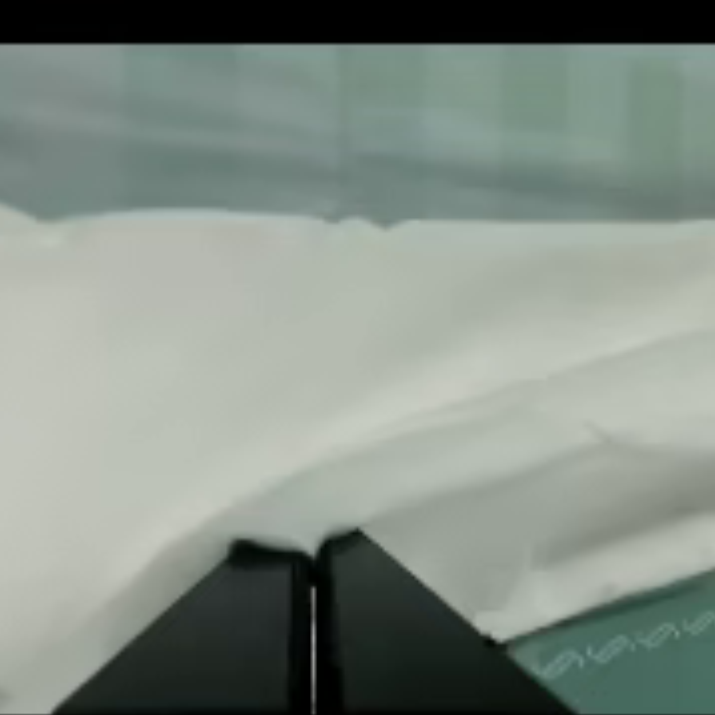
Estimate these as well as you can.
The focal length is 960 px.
Query: Check the photo: how much farther is the surface at 677,173 than the surface at 293,153 (cm)? Round it.
Result: 13
Query: Between the surface at 561,121 and the surface at 293,153, how far is it (cm)? Round it.
Result: 14
Query: How far from the camera would you say the surface at 561,121 is (cm)? Round it.
Result: 41
Query: If you measured straight from the surface at 701,177 to the surface at 665,85 with a ruler, what would you get (cm)? Round it.
Result: 5
Query: What's the difference between how far the surface at 665,85 is and how far the surface at 49,137 is from the camera (cm)? Round it.
Result: 17
Query: Find the distance between the surface at 701,177 and the camera. [cm] Round it.
Result: 47
Query: Looking at this photo, what's the depth of the surface at 585,133 (cm)? Round it.
Result: 42
Query: From the surface at 677,173, how far is the surface at 585,133 (cm)? Round it.
Result: 7
